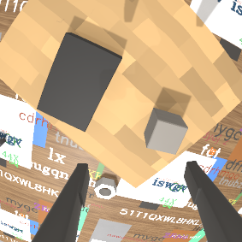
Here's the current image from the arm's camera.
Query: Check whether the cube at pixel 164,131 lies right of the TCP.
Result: yep
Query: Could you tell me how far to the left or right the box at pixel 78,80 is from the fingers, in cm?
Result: 6.1 cm left
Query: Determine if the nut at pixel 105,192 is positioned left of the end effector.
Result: yep
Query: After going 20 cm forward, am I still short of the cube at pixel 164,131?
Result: nope
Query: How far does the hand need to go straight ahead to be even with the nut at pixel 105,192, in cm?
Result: about 13.0 cm
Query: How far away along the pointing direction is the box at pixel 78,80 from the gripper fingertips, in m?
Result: about 0.110 m
